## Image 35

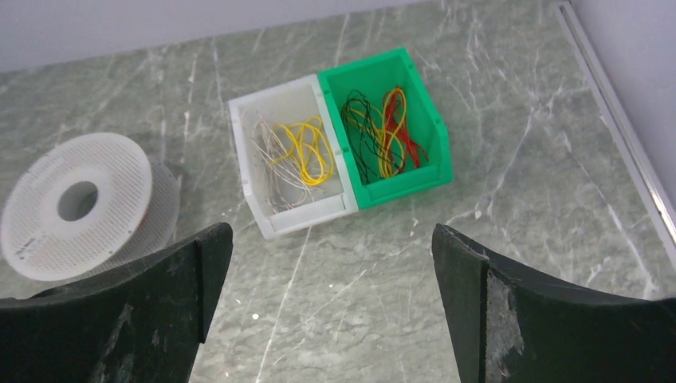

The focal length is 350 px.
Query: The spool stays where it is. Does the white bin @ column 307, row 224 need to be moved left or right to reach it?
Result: left
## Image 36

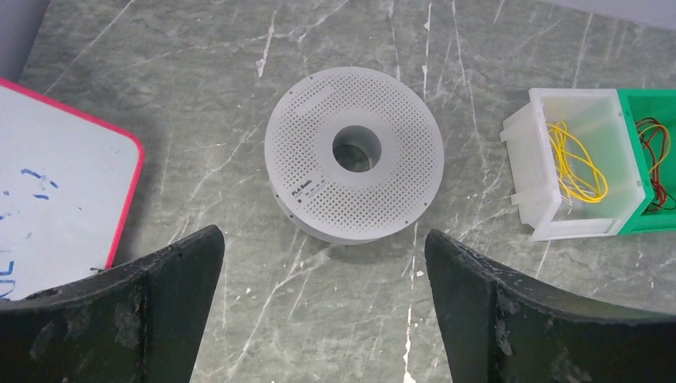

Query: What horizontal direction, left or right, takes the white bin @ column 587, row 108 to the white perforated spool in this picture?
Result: left
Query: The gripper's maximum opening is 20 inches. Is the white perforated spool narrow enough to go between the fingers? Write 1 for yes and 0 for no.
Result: 1
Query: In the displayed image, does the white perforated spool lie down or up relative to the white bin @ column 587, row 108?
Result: down
